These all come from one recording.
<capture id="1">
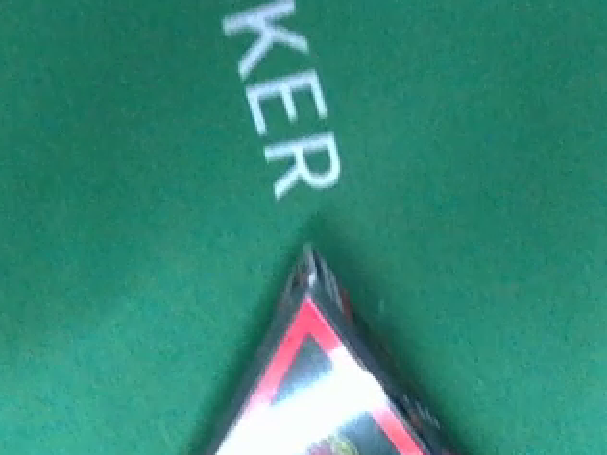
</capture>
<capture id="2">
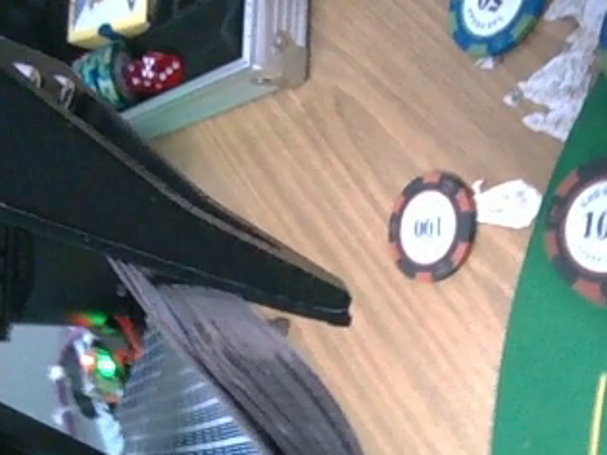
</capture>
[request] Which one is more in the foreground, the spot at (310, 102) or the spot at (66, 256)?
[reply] Looks like the spot at (310, 102).
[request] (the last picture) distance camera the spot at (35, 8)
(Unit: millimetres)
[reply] It's about 489 mm away.
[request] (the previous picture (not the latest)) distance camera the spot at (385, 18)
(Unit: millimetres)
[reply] The spot at (385, 18) sits about 102 mm away.
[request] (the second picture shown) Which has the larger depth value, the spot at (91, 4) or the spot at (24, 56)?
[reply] The spot at (91, 4), it's more distant.
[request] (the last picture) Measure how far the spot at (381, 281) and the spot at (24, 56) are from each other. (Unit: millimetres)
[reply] About 187 mm apart.
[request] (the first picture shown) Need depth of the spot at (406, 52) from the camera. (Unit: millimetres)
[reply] Looks like 103 mm.
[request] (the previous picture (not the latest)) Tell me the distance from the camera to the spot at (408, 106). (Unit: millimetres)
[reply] Approximately 105 mm.
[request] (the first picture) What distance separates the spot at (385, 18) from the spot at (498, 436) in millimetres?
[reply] My estimate is 69 mm.
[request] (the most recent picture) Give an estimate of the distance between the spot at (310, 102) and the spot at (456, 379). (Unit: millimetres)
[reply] Estimated: 145 mm.
